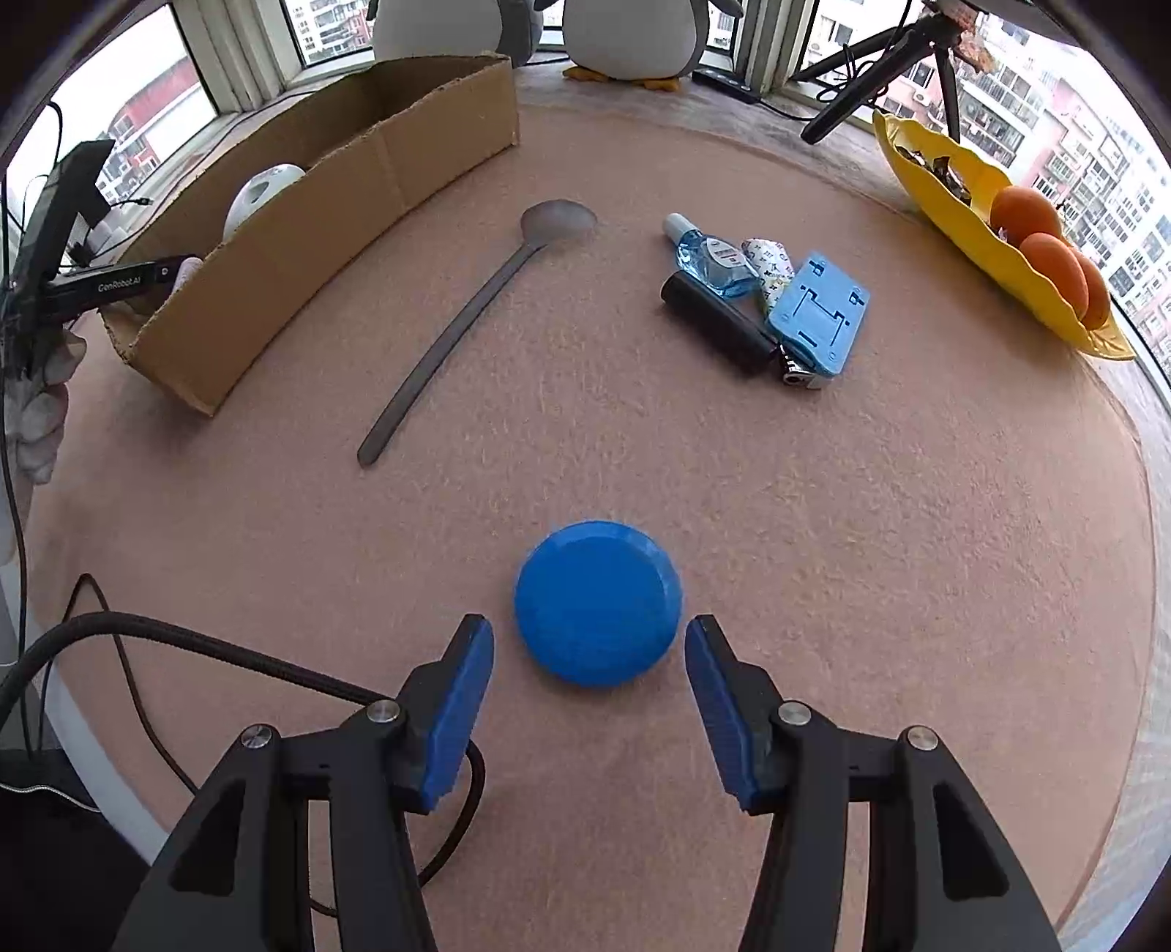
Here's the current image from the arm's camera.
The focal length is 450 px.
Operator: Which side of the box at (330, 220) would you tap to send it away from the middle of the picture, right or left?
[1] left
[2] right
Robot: [2] right
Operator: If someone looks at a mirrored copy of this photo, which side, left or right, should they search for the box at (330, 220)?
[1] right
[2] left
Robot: [1] right
